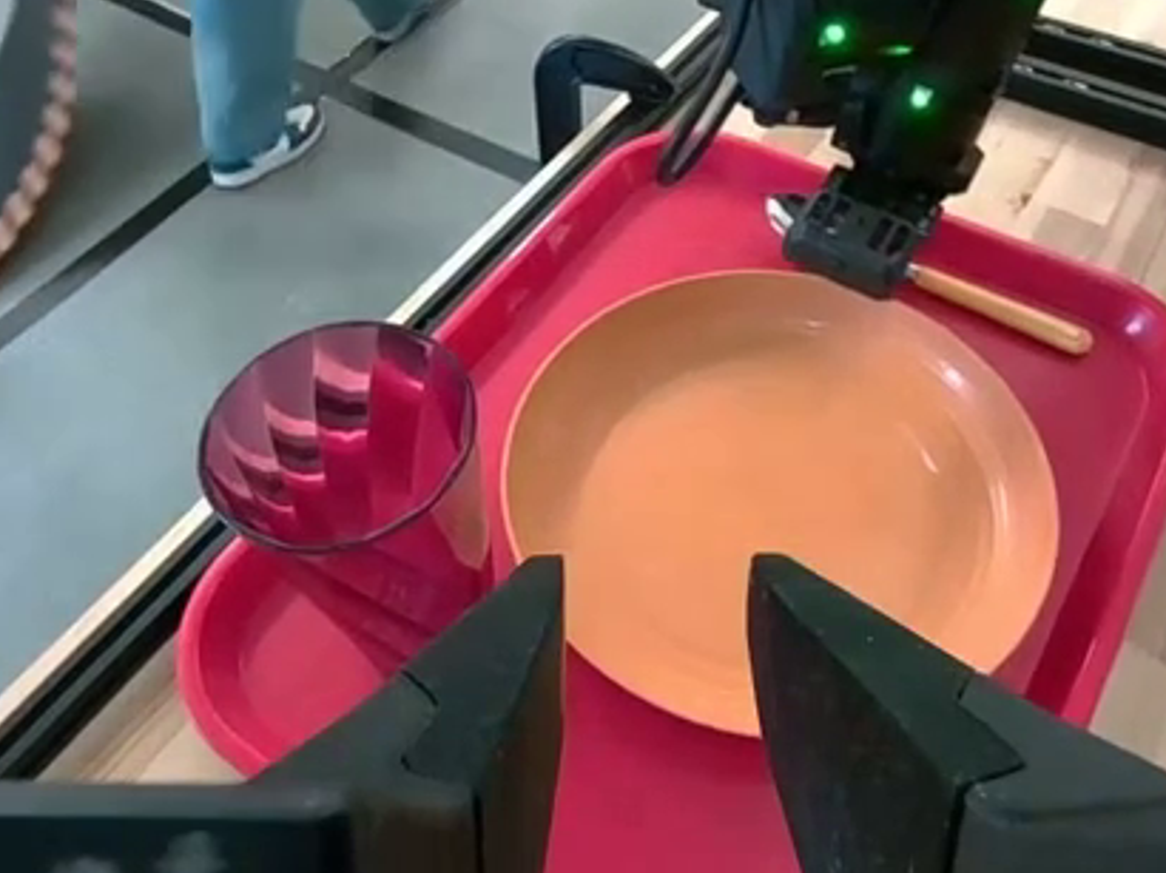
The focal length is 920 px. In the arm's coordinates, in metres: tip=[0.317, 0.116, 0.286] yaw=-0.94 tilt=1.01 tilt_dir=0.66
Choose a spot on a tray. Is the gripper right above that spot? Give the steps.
Tray: pixel (669, 868)
Spot straight below the gripper: below the image
Error right in the image ~ 0.005 m
Error up in the image ~ 0.035 m
Image right, in the arm's axes = (cos(yaw), sin(yaw)) = (cos(-0.94), sin(-0.94)) = (0.590, -0.808)
Image up, in the arm's axes = (-sin(yaw), cos(yaw)) = (0.808, 0.590)
Move = error right * image right + error up * image up = 0.005 * (0.590, -0.808) + 0.035 * (0.808, 0.590) = (0.031, 0.017) m
Goal = tip + move = (0.317, 0.116) + (0.031, 0.017) = (0.348, 0.133) m
Length of the move = sqrt(0.031**2 + 0.017**2) = 0.035 m
Lined up (within 0.02 m)? 0.035 >= 0.02, so no
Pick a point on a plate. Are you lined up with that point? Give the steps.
Plate: pixel (757, 416)
Spot straight below the gripper: below the image
Error right in the image ~ 0.063 m
Error up in the image ~ 0.250 m
Image right, in the arm's axes = (cos(yaw), sin(yaw)) = (cos(-0.94), sin(-0.94)) = (0.590, -0.808)
Image up, in the arm's axes = (-sin(yaw), cos(yaw)) = (0.808, 0.590)
Move = error right * image right + error up * image up = 0.063 * (0.590, -0.808) + 0.250 * (0.808, 0.590) = (0.239, 0.097) m
Goal = tip + move = (0.317, 0.116) + (0.239, 0.097) = (0.556, 0.213) m
Length of the move = sqrt(0.239**2 + 0.097**2) = 0.258 m
Lined up (within 0.02 m)? 0.258 >= 0.02, so no
